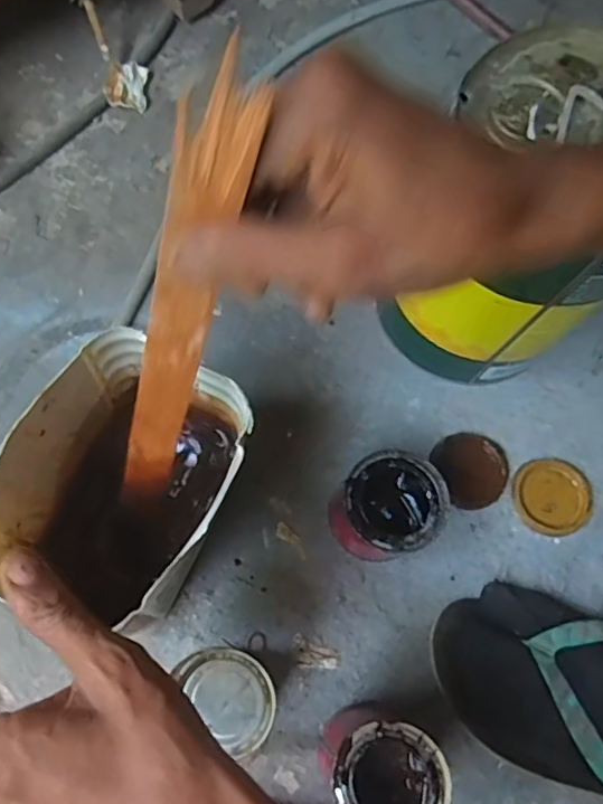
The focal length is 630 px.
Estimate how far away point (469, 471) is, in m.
0.516
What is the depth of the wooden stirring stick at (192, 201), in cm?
28.2
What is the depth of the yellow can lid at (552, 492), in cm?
51.6
